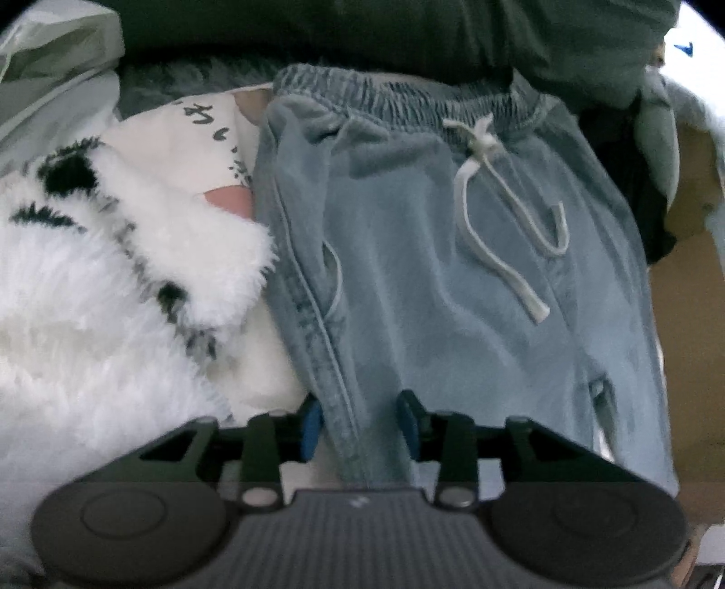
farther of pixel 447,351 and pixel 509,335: pixel 509,335
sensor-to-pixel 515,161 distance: 32.2 cm
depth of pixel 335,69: 20.0 cm
